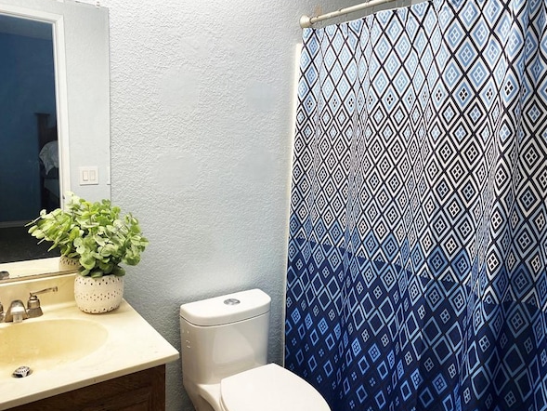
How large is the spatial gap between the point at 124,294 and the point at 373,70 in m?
1.30

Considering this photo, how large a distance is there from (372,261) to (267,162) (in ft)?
2.15

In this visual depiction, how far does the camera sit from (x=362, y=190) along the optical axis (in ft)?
5.64

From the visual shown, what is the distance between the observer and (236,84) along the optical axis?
71.4 inches

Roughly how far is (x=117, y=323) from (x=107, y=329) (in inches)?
1.9

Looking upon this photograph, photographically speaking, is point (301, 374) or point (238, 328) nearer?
point (238, 328)

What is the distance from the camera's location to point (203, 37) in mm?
1706

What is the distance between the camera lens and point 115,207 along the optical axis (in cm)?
147

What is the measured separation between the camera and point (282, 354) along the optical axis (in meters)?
2.24

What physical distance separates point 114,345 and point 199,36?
117 cm

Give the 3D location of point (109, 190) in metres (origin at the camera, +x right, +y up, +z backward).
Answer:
(-0.61, 0.06, -1.59)

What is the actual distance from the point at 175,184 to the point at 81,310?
58 cm

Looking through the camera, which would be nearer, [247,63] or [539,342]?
[539,342]

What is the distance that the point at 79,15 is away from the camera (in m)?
1.45

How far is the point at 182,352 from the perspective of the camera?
1.81 m

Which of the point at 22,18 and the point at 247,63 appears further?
the point at 247,63

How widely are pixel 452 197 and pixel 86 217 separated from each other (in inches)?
47.9

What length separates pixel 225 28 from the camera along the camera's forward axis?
175cm

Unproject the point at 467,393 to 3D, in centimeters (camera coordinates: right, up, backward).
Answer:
(63, -61, -138)

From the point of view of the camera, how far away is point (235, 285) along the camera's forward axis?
1974 millimetres

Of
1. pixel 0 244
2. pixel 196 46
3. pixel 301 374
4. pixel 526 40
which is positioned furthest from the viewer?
pixel 301 374

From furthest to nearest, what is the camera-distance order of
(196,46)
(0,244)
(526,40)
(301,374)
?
(301,374), (196,46), (0,244), (526,40)

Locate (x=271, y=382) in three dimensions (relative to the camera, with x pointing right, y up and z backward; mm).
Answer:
(-7, -692, -1672)
